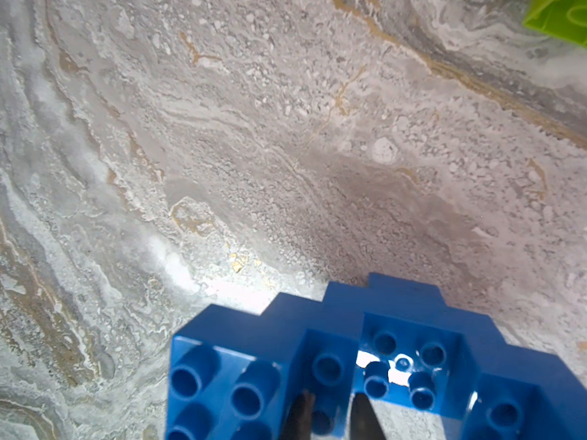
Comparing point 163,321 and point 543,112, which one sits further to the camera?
point 163,321

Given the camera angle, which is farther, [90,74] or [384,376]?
[90,74]

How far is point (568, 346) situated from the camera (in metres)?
0.14

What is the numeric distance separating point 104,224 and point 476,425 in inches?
7.03

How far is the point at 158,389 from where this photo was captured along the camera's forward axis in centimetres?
19.1

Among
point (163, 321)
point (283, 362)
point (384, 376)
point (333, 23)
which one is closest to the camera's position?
point (283, 362)

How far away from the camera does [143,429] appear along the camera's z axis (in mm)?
199

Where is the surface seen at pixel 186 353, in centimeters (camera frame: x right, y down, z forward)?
(-2.7, 3.2, 8.9)

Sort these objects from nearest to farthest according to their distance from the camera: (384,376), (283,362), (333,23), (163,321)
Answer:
(283,362) < (384,376) < (333,23) < (163,321)

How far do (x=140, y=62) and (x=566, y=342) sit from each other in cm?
22.3

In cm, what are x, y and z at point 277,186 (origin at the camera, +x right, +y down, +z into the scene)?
(-0.6, -1.4, 15.4)

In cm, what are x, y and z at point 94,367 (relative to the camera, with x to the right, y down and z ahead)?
(-10.9, 7.6, 19.8)

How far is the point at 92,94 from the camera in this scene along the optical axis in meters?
0.17

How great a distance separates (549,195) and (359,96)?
3.44 inches

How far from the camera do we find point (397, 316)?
0.368 feet

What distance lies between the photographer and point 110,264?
18.3 centimetres

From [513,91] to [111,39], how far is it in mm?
174

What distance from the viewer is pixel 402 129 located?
0.450 feet

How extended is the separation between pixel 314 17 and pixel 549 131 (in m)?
0.10

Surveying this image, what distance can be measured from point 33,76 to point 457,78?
0.634ft

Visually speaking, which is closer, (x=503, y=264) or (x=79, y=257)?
(x=503, y=264)

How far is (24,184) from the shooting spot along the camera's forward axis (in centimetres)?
18.5

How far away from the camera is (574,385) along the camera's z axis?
0.09m
